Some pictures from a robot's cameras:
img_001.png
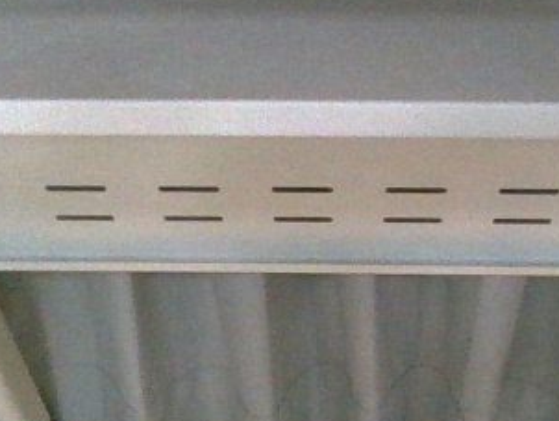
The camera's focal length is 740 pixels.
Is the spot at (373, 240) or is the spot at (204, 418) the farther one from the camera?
The spot at (204, 418), it's more distant.
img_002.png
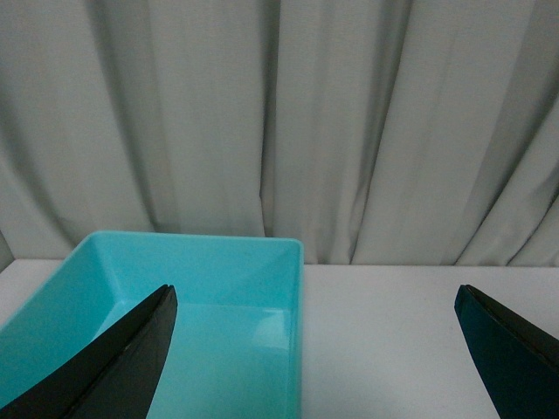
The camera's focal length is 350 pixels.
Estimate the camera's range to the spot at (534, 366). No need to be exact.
About 3 in.
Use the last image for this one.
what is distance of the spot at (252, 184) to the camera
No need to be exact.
The camera is 16 in from the spot at (252, 184).
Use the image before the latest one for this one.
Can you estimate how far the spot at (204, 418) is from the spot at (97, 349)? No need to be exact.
Roughly 5 in.
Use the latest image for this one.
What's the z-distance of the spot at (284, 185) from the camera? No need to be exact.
I'd say 17 in.
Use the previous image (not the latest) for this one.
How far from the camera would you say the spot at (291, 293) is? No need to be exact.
27 in from the camera.
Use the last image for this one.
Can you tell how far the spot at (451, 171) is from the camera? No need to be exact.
Approximately 16 in.
